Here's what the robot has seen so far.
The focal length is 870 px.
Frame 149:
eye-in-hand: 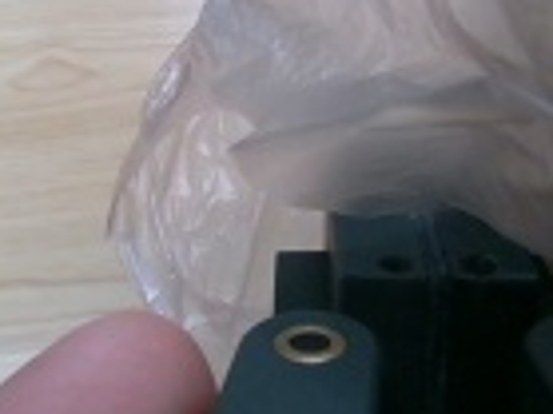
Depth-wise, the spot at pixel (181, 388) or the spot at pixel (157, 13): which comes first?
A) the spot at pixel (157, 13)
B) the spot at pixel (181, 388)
B) the spot at pixel (181, 388)
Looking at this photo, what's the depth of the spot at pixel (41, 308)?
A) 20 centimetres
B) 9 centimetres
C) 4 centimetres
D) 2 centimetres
A) 20 centimetres
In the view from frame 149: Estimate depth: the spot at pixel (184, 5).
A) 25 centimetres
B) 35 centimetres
A) 25 centimetres
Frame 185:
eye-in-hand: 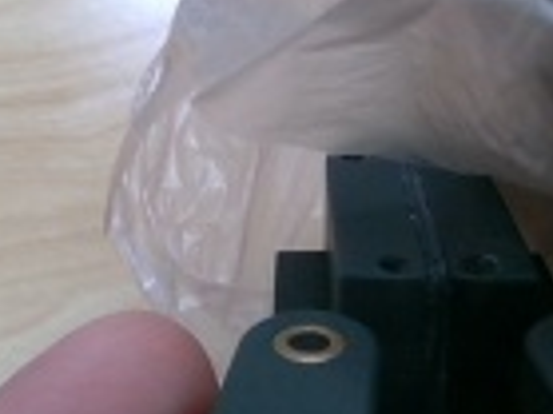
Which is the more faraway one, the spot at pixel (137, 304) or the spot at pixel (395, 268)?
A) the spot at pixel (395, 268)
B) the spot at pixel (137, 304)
B) the spot at pixel (137, 304)
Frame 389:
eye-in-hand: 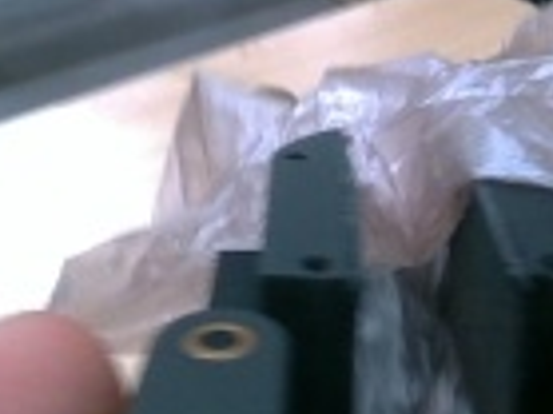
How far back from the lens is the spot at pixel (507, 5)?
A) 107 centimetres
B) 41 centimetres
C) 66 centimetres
C) 66 centimetres
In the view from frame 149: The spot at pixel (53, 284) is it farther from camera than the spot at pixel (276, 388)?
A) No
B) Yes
B) Yes
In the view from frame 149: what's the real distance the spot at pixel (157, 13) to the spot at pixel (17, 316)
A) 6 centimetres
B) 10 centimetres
B) 10 centimetres
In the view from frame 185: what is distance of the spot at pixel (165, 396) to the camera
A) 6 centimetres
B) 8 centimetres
B) 8 centimetres
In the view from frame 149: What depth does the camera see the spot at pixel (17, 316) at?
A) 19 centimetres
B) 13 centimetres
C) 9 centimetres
A) 19 centimetres
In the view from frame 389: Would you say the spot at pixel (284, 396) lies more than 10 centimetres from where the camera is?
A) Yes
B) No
B) No
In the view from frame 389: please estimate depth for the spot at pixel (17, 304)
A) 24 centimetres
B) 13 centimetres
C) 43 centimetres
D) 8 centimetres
C) 43 centimetres
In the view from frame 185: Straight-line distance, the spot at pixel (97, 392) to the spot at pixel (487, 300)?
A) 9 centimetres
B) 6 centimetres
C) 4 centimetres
C) 4 centimetres
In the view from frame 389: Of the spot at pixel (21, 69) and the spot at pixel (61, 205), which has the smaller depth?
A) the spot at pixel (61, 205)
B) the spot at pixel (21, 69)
A) the spot at pixel (61, 205)
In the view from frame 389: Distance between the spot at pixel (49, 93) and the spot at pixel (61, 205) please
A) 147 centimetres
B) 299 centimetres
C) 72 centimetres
A) 147 centimetres
